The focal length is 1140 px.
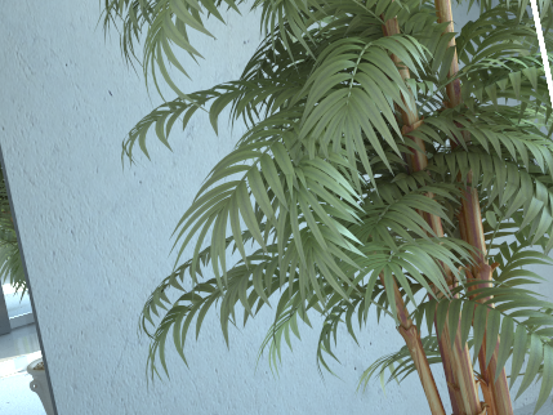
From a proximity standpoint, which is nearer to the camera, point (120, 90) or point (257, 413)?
point (120, 90)

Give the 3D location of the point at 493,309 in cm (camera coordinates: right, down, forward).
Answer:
(31, 14, 168)

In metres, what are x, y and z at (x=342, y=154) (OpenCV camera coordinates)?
(0.09, -0.07, 1.53)

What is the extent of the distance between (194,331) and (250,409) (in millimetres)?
249

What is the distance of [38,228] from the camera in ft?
8.55

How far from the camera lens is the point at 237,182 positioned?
1.53m

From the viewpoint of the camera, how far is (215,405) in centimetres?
283

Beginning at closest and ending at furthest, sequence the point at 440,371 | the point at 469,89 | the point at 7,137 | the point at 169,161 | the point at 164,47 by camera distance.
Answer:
the point at 164,47
the point at 469,89
the point at 7,137
the point at 169,161
the point at 440,371

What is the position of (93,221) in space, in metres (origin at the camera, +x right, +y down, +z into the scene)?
(-0.43, 0.03, 2.67)

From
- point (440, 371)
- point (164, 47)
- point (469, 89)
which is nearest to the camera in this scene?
point (164, 47)

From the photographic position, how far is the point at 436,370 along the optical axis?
10.3ft

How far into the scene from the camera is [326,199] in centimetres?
146

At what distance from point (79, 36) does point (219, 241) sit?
1328 millimetres

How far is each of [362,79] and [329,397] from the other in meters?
1.59

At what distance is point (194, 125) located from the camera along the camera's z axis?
2797 millimetres

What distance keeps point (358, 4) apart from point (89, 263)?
123cm

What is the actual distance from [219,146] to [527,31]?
1100 mm

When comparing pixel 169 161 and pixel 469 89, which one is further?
pixel 169 161

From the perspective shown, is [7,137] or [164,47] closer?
[164,47]

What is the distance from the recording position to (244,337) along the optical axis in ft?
9.42

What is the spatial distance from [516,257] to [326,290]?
336 mm

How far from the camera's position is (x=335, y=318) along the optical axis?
6.33 ft

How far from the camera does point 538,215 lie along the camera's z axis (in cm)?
162
